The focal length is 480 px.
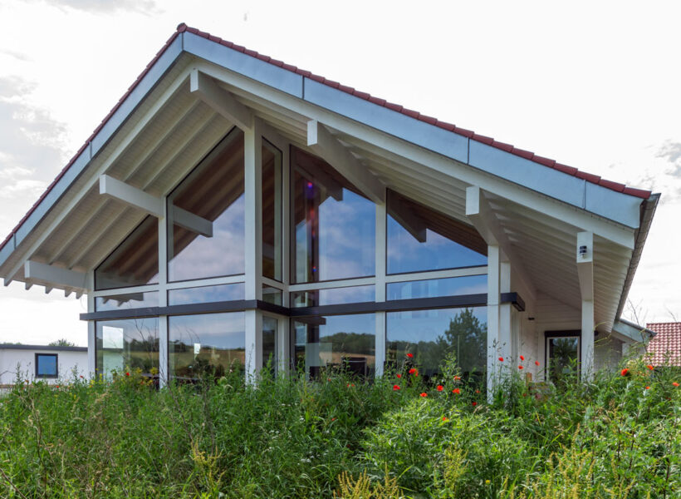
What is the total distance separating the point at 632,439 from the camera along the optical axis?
110 inches

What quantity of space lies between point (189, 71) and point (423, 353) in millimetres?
5312

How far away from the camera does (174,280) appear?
839 centimetres

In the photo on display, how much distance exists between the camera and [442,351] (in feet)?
22.4

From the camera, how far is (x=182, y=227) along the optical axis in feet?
28.1

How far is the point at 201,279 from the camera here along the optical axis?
8.11m

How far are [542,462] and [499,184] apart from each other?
283 centimetres

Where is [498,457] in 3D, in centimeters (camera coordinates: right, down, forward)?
(101, 132, 306)

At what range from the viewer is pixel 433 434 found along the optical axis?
335 centimetres

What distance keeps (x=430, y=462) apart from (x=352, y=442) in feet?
3.58

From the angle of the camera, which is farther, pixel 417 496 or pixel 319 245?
pixel 319 245

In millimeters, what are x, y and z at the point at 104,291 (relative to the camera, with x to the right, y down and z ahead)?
(-4530, 804, 9211)

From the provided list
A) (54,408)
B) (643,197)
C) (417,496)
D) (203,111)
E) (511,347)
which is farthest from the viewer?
(203,111)

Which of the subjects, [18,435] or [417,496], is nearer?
[417,496]

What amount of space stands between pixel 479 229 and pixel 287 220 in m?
3.58

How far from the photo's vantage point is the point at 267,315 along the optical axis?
7.74 m

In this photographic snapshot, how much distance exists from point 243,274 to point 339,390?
3612mm

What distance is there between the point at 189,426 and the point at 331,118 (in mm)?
3826

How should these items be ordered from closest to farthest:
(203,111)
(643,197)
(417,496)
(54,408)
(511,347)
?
1. (417,496)
2. (643,197)
3. (54,408)
4. (511,347)
5. (203,111)

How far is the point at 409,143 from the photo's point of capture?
5523 mm

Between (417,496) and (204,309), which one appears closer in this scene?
(417,496)

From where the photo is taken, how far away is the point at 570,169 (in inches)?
182

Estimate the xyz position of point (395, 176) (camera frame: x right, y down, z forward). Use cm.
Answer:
(78, -102, 675)
